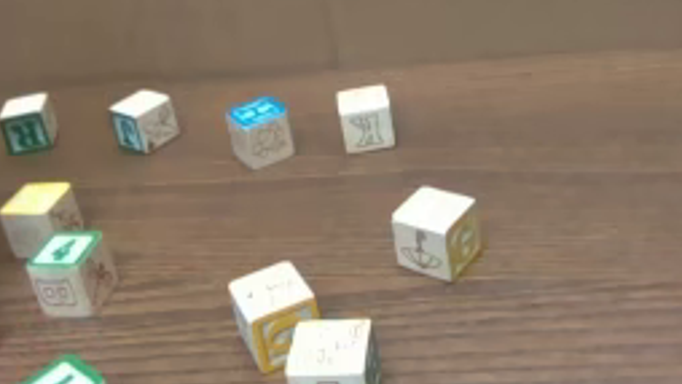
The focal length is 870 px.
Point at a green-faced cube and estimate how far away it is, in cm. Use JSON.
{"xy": [71, 272], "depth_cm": 41.7}
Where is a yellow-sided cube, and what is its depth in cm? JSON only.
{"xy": [41, 210], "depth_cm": 46.8}
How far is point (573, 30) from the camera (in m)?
0.613
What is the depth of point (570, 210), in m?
0.444
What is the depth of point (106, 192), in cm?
54.0
